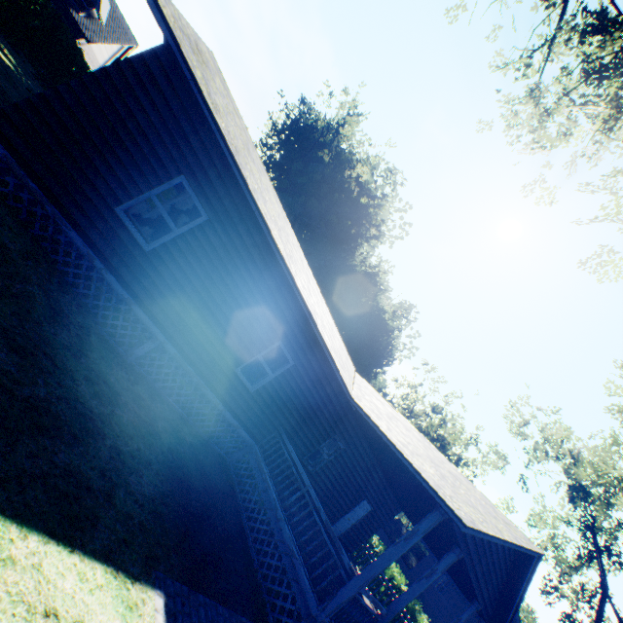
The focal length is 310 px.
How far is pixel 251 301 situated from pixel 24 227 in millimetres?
4846

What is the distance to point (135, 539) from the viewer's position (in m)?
4.53

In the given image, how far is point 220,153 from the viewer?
6.86m

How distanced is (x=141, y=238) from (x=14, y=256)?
7.09 feet

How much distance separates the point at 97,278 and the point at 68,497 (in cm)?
464

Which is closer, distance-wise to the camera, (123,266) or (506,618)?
(123,266)

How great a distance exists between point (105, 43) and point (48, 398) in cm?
3832

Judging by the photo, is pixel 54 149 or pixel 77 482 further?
pixel 54 149

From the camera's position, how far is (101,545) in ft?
12.9

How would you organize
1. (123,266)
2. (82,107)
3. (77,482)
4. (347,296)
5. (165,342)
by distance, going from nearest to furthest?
(77,482)
(82,107)
(123,266)
(165,342)
(347,296)

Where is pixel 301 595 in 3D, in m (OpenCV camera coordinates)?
(-0.22, 6.19, 6.79)

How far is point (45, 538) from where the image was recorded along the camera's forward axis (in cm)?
333

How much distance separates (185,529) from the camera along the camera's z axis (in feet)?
19.1

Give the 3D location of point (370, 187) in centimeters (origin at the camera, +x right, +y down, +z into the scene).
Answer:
(861, -1814, 4553)

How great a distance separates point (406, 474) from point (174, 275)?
837cm

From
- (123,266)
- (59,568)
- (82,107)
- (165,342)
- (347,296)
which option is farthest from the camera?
(347,296)

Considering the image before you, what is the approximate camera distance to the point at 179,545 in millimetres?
5383

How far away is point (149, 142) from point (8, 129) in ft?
7.28

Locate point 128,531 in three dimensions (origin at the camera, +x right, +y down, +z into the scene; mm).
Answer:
(-2644, 3163, 4488)

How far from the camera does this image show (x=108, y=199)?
6.41 metres

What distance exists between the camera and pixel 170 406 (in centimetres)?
867

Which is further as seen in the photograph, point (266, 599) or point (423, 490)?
point (423, 490)

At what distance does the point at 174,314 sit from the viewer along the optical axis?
25.7 feet
